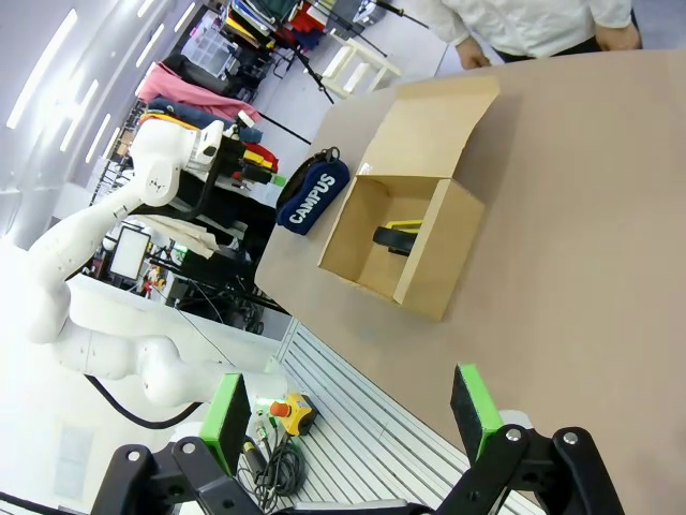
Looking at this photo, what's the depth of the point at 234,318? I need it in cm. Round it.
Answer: About 349 cm.
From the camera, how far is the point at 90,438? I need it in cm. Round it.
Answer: About 164 cm.
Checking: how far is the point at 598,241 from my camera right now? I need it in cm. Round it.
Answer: About 38 cm.
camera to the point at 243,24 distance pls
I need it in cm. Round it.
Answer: About 414 cm.
